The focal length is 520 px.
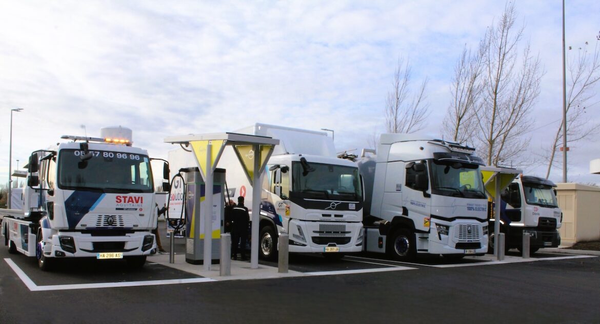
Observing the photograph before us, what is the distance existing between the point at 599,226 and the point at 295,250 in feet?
53.6

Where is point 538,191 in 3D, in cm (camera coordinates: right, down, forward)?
(797, 100, 1730)

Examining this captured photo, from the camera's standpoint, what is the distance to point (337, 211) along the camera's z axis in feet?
43.4

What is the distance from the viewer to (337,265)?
517 inches

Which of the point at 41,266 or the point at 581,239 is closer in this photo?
the point at 41,266

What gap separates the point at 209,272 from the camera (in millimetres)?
10906

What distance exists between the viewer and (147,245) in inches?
423

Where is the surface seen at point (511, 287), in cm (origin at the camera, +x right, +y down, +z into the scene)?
(411, 245, 1005)

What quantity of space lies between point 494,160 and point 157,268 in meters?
18.8

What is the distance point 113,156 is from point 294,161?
4.42m

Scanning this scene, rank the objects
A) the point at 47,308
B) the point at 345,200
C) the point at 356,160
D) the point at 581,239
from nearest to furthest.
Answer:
1. the point at 47,308
2. the point at 345,200
3. the point at 356,160
4. the point at 581,239

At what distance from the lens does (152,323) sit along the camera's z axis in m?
6.40

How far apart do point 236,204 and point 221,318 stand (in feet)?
24.1

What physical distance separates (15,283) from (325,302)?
220 inches

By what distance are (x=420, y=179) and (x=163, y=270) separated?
266 inches

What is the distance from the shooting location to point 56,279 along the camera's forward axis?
31.5 ft

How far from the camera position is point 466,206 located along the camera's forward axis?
45.0ft

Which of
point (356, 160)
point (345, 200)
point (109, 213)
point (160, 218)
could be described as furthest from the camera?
point (160, 218)

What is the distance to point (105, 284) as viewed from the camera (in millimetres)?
9211

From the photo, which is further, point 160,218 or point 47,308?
point 160,218

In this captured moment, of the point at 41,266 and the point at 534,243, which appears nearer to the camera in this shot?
the point at 41,266

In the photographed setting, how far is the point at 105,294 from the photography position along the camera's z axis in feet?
27.1

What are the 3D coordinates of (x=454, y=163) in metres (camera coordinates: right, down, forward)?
(4.09, 0.03, 13.71)
